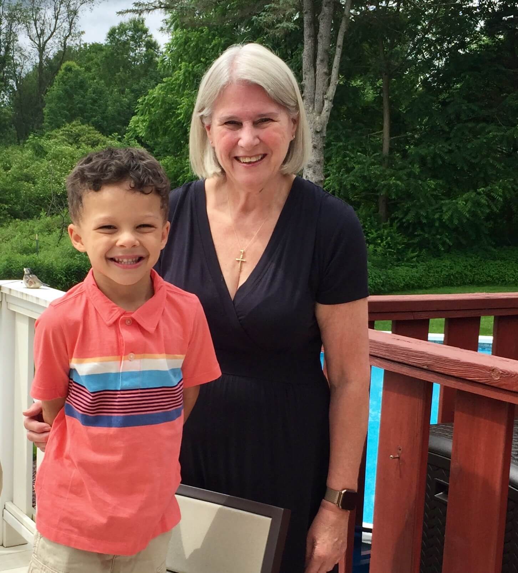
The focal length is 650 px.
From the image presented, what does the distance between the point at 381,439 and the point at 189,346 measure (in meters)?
0.72

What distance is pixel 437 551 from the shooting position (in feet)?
6.48

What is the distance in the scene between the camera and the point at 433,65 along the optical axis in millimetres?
17578

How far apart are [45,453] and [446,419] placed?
1.90 metres

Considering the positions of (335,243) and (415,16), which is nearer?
(335,243)

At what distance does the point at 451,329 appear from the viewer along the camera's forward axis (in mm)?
2635

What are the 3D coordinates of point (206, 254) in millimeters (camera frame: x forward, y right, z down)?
(1528, -124, -75)

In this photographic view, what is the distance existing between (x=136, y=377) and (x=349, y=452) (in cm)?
59

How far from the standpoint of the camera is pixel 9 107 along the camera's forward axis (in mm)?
29844

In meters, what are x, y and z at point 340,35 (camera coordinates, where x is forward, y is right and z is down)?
(15.51, 1.95, -6.00)

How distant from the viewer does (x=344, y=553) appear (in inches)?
69.2

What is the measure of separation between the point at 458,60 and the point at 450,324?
16.5 m

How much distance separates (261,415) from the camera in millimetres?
1500

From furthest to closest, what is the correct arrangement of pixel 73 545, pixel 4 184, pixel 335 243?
pixel 4 184
pixel 335 243
pixel 73 545

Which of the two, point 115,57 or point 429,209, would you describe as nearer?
point 429,209

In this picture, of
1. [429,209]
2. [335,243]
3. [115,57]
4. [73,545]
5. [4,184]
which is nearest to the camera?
[73,545]

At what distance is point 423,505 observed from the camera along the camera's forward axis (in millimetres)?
1627

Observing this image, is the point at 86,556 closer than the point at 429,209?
Yes

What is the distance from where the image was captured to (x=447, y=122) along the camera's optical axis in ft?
56.7

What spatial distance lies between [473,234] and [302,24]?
7.21 meters

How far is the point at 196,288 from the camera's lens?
1.50 metres

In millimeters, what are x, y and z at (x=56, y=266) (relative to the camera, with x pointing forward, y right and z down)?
(14828, -4643, -457)

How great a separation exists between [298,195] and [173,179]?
1940cm
